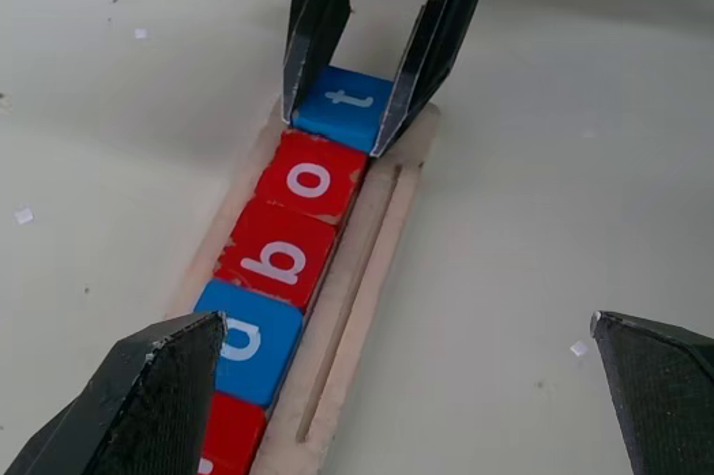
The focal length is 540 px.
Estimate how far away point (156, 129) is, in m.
0.201
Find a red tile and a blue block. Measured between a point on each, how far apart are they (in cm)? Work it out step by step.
Red tile: at (277, 251), depth ≈ 16.9 cm
Blue block: at (341, 110), depth ≈ 19.0 cm
Offset across the image ≈ 5.5 cm
Depth offset = 19.0 − 16.9 = 2.1 cm
Straight-line distance = √(offset across the image² + depth offset²) = √(5.5² + 2.1²) = 5.9 cm
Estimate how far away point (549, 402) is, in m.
0.167
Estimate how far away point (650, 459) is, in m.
0.081
